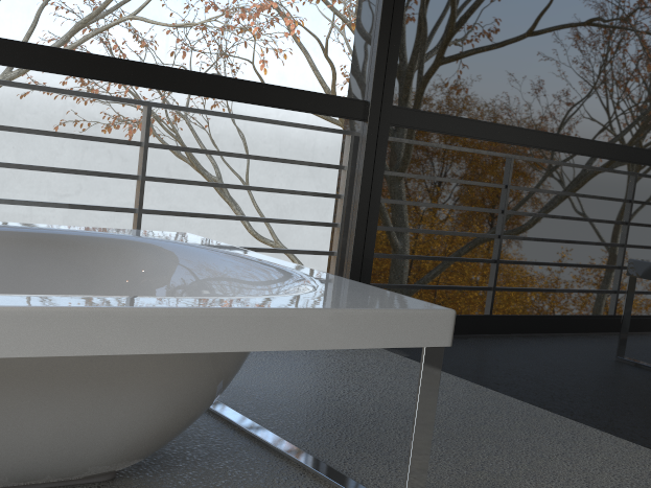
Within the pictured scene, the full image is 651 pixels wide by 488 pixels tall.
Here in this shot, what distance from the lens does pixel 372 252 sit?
13.8ft

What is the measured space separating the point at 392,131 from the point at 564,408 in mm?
1498

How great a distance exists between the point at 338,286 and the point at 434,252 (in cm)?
173

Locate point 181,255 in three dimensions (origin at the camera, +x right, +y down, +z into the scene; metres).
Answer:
(-0.42, 0.03, 2.69)

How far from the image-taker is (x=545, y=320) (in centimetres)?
334

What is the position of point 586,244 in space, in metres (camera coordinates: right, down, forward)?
(0.91, 0.00, 3.21)

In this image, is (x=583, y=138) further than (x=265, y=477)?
Yes

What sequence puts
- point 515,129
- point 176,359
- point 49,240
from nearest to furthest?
point 176,359
point 49,240
point 515,129

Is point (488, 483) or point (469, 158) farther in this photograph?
point (469, 158)

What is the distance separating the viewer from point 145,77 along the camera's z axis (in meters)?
3.58

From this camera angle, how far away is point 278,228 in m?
5.91

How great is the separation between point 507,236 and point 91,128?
2591mm

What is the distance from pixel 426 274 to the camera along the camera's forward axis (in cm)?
389

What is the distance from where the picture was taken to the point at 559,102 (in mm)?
3344

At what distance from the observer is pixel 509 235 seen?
11.5ft

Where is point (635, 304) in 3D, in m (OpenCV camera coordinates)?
(1.02, 0.20, 3.03)

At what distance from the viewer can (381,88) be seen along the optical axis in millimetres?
4189

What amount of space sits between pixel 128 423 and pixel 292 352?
6.17 ft

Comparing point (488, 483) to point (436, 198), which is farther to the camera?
point (436, 198)

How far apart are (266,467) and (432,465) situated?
0.48 m

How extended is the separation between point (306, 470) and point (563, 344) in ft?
4.23

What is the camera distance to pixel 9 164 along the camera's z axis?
652 centimetres

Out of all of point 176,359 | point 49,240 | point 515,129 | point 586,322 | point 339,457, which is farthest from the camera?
point 515,129
